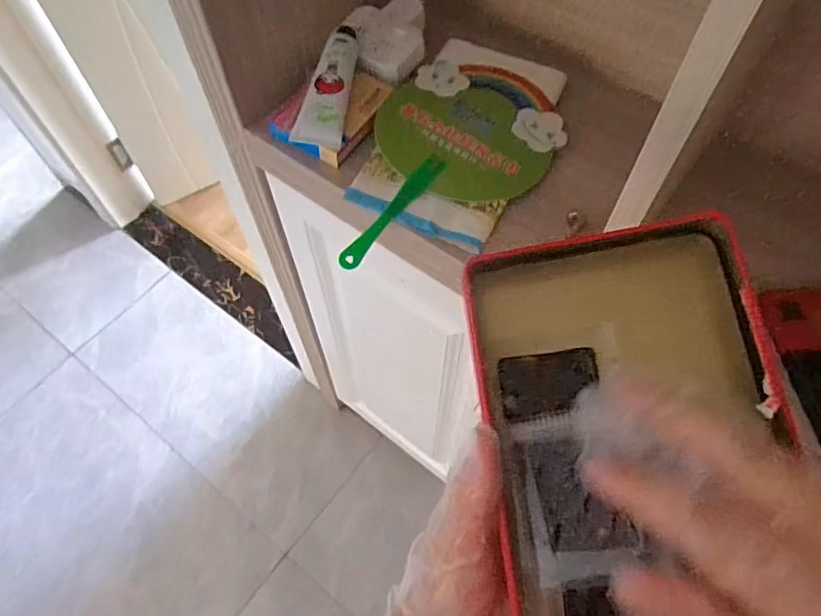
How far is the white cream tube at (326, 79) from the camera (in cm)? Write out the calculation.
Edge pixels: (342, 25), (319, 147)
Physical span ≈ 12.9 cm
Apparent span = √((342 - 319)² + (147 - 25)²) = 124 px
Focal length ≈ 550 px
Distance from the camera = focal length · physical span / apparent span = 550 · 12.9 / 124 = 57.2 cm
